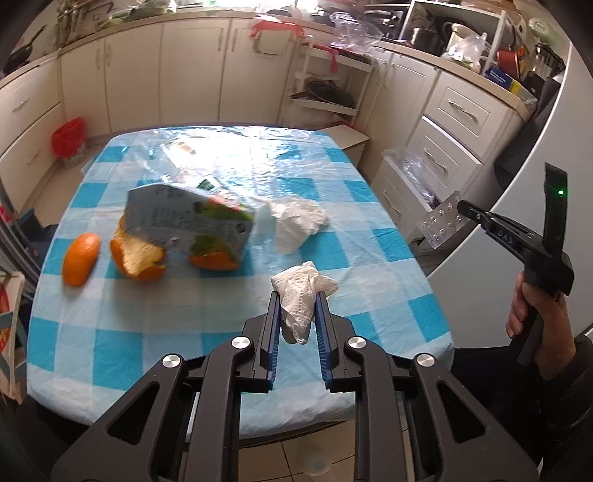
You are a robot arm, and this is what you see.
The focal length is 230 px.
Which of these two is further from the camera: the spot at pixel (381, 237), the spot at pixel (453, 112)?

the spot at pixel (453, 112)

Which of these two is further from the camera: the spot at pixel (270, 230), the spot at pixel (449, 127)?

the spot at pixel (449, 127)

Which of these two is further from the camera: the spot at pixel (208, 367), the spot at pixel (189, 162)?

the spot at pixel (189, 162)

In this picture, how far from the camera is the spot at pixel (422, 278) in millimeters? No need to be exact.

about 265 millimetres

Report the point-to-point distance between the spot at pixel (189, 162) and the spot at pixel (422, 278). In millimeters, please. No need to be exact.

about 385 millimetres

